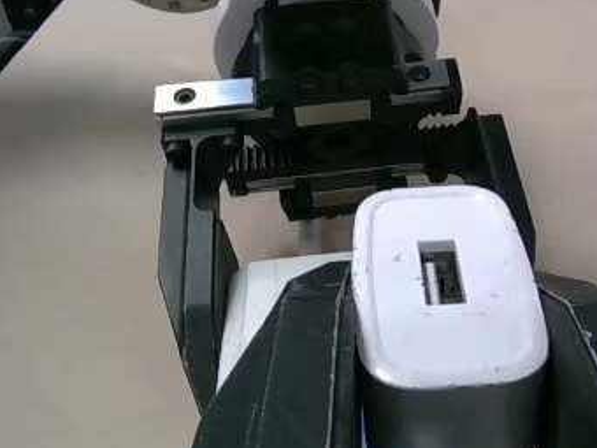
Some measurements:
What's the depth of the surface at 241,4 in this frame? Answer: The camera is separated from the surface at 241,4 by 17.4 centimeters.
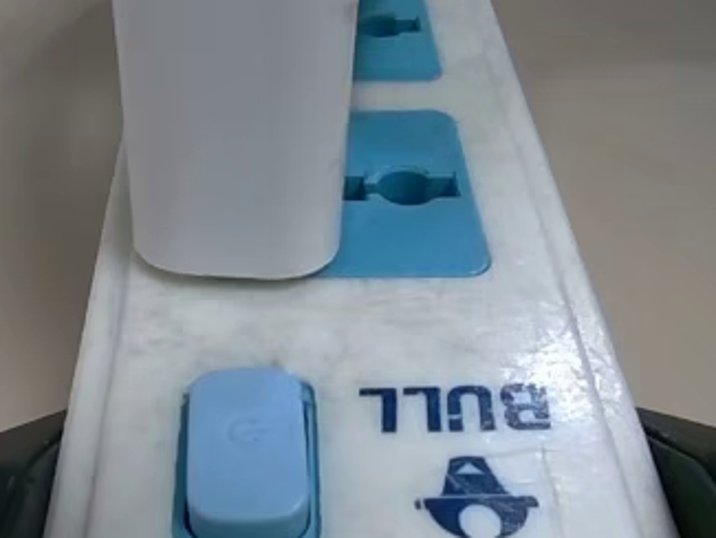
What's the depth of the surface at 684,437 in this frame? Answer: The camera is separated from the surface at 684,437 by 8.4 centimeters.
